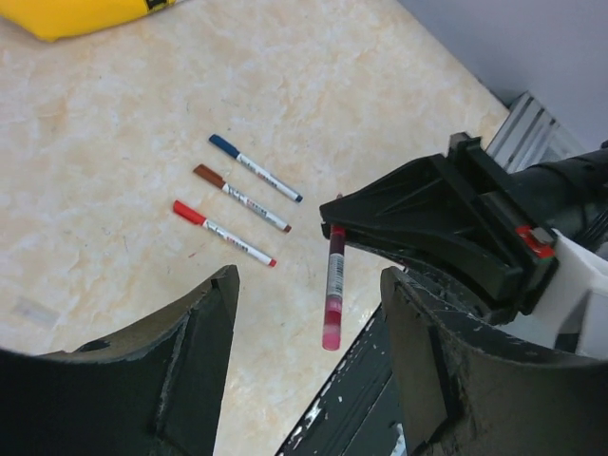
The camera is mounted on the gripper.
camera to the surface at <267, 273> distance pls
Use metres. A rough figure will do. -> The surface at <267, 273> sits about 0.46 metres away.
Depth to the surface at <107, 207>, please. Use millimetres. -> Depth: 422 millimetres.
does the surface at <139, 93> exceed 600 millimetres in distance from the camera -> no
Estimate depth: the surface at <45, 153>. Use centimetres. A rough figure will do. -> It's roughly 42 centimetres from the lens.
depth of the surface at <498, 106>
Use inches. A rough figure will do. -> The depth is 26 inches.
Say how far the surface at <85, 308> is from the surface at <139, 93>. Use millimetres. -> About 266 millimetres apart.
